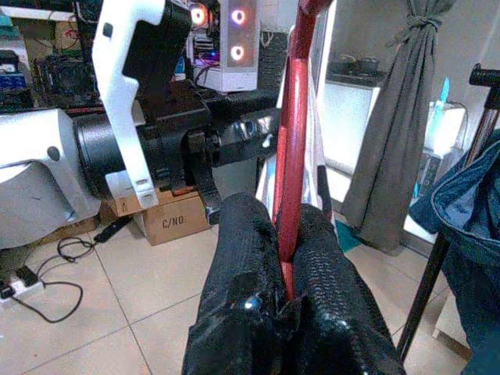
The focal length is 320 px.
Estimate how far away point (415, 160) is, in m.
1.199
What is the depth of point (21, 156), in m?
0.141
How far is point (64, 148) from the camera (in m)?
0.150
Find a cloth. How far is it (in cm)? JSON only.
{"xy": [377, 201], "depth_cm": 131.1}
